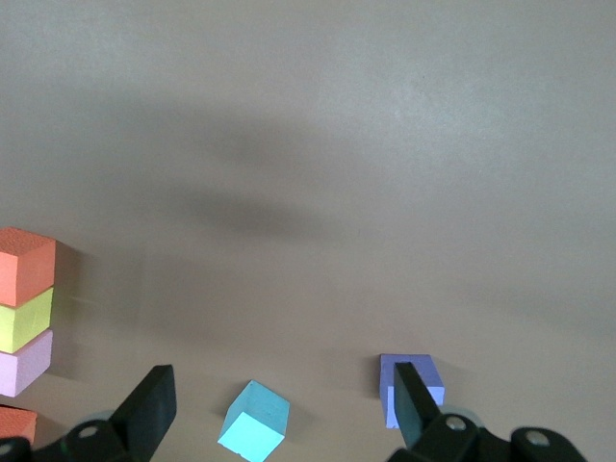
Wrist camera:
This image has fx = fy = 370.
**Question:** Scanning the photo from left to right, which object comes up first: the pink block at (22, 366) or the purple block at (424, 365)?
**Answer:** The pink block.

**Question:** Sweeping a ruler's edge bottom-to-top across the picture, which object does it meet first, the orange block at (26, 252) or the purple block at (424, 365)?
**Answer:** The purple block.

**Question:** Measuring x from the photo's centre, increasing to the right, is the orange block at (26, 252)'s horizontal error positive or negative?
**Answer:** Negative.

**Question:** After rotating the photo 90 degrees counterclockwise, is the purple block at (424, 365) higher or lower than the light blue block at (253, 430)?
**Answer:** Higher.

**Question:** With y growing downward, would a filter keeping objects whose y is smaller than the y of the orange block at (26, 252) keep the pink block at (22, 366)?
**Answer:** No.

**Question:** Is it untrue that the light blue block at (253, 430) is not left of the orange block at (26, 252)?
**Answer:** No.

